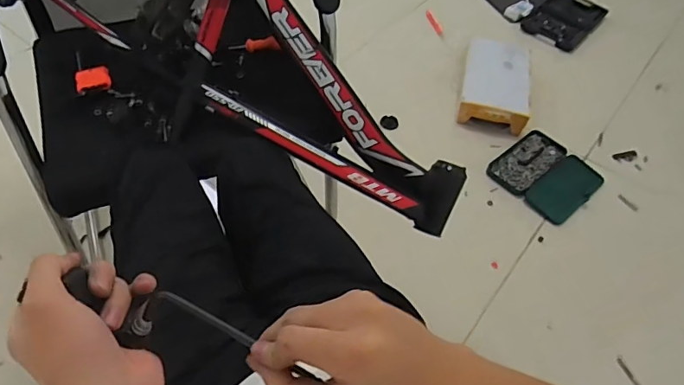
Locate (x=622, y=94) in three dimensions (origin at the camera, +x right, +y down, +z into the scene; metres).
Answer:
(0.863, -0.303, 1.578)

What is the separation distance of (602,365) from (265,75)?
39.86 inches

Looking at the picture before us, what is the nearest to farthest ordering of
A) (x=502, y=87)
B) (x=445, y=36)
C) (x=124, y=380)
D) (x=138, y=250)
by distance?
(x=124, y=380), (x=138, y=250), (x=502, y=87), (x=445, y=36)

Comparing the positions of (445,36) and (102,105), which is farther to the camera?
(445,36)

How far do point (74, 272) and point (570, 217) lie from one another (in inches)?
49.33

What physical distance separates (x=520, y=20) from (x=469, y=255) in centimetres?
100.7

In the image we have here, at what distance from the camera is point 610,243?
128.2cm

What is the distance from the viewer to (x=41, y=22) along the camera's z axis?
2.978 ft

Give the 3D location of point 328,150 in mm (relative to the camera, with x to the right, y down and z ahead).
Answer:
(-24, -67, 790)

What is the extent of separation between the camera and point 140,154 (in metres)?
0.62

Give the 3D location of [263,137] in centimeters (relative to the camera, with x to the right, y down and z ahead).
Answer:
(-12.5, -8.6, 76.5)

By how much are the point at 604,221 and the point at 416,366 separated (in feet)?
3.95

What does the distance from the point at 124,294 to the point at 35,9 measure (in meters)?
0.82

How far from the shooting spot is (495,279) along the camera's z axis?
1214 mm

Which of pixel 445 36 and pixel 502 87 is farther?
pixel 445 36

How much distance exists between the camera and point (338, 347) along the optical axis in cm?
26.2

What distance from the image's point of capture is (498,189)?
53.04 inches

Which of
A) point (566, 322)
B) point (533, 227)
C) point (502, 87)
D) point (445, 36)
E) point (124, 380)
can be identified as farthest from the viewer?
point (445, 36)

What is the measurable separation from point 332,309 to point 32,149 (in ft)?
2.03

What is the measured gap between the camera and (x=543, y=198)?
1.33 metres

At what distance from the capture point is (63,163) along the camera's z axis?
0.71m

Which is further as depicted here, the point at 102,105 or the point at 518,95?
the point at 518,95

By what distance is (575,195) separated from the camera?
4.391 ft
